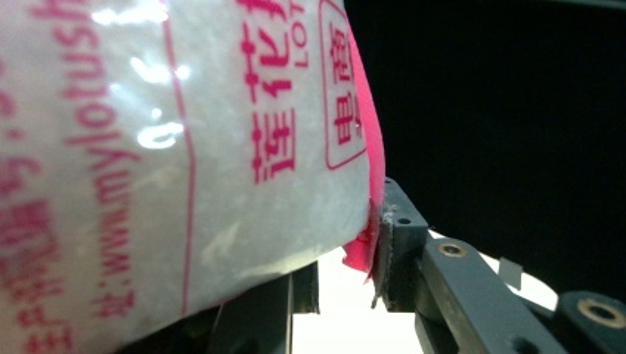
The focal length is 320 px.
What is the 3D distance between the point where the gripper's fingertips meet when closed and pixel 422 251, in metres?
0.041

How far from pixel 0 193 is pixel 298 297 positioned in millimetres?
59

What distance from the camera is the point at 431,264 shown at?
7.1cm

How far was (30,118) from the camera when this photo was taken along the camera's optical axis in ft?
0.122

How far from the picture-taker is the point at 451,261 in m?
0.070

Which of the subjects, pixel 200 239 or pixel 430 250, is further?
pixel 430 250

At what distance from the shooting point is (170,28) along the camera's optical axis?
4.2cm

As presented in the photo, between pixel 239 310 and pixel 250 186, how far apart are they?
0.022m

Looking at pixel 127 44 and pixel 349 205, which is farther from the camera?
pixel 349 205

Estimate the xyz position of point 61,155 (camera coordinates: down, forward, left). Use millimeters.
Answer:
(-3, 39, 31)

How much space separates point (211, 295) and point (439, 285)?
4.5cm

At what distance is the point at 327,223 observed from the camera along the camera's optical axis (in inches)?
2.66

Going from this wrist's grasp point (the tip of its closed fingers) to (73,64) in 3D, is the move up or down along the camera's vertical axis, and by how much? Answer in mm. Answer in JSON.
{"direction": "up", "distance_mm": 21}

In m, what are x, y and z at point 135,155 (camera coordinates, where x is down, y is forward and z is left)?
(-0.003, 0.042, 0.024)

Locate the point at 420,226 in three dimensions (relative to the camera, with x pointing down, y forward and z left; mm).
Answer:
(12, 77, -26)

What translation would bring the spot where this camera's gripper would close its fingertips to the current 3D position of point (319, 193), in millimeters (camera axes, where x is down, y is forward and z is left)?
(-4, -50, 8)

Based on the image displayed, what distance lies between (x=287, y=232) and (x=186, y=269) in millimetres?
19

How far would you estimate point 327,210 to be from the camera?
0.217 feet

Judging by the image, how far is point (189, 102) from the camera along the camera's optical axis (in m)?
0.044

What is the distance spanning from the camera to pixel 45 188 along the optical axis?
0.128 feet

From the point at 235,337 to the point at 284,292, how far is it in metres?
0.012

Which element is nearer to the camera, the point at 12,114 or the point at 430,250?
the point at 12,114

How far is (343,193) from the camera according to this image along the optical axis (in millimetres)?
68

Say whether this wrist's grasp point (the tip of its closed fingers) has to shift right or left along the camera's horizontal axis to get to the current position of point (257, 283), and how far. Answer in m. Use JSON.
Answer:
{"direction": "left", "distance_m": 0.020}

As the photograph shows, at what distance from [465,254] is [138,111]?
70 mm
